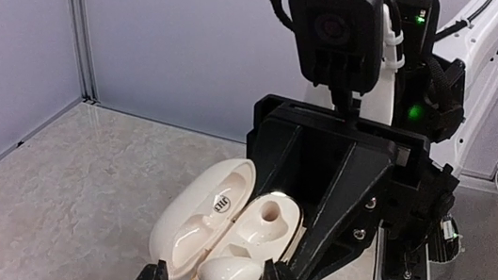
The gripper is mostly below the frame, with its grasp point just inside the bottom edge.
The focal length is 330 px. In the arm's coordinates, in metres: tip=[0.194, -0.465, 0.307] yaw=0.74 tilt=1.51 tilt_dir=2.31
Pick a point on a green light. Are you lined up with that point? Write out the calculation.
Green light: at (415, 111)
Going straight down, the gripper lands at: (214, 276)
Error right in the picture ≈ 0.157 m
Error up in the picture ≈ 0.137 m
Picture right, in the arm's axes = (cos(yaw), sin(yaw)) = (cos(0.74), sin(0.74)) = (0.738, 0.674)
Picture up, in the arm's axes = (-sin(yaw), cos(yaw)) = (-0.674, 0.738)
Move = error right × picture right + error up × picture up = 0.157 × (0.738, 0.674) + 0.137 × (-0.674, 0.738) = (0.024, 0.207) m
Target = tip + move = (0.194, -0.465) + (0.024, 0.207) = (0.218, -0.258) m
Distance to move = √(0.024² + 0.207²) = 0.208 m
Lined up (within 0.02 m)? 0.208 ≥ 0.02, so no
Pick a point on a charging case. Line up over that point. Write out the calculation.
Charging case: at (215, 234)
Going straight down, the gripper lands at: (214, 276)
Error right in the picture ≈ 0.000 m
Error up in the picture ≈ 0.019 m
Picture right, in the arm's axes = (cos(yaw), sin(yaw)) = (cos(0.74), sin(0.74)) = (0.738, 0.674)
Picture up, in the arm's axes = (-sin(yaw), cos(yaw)) = (-0.674, 0.738)
Move = error right × picture right + error up × picture up = 0.000 × (0.738, 0.674) + 0.019 × (-0.674, 0.738) = (-0.013, 0.014) m
Target = tip + move = (0.194, -0.465) + (-0.013, 0.014) = (0.181, -0.451) m
Distance to move = √((-0.013)² + 0.014²) = 0.019 m
Lined up before moving (within 0.02 m)? 0.019 < 0.02, so yes
